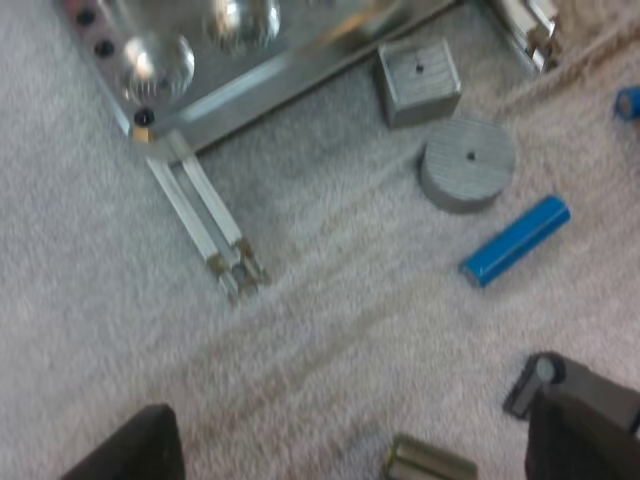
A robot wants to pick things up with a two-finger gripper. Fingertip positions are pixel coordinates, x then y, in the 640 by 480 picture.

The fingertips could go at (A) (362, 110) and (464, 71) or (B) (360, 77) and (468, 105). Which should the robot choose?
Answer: A

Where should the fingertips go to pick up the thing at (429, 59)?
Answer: [[352, 121], [474, 61]]

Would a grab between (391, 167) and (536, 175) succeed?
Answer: Yes

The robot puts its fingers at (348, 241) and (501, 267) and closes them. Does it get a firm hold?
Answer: No

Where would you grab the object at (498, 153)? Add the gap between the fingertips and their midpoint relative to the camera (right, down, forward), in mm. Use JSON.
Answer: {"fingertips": [[407, 145], [520, 196]], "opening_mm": 71, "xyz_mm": [76, -47, 356]}

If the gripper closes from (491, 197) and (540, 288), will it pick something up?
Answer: No

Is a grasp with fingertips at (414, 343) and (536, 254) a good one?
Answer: No

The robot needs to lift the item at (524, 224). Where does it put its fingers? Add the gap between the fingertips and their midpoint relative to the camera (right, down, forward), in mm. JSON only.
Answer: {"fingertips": [[461, 291], [561, 194]], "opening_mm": 82, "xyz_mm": [102, -5, 348]}

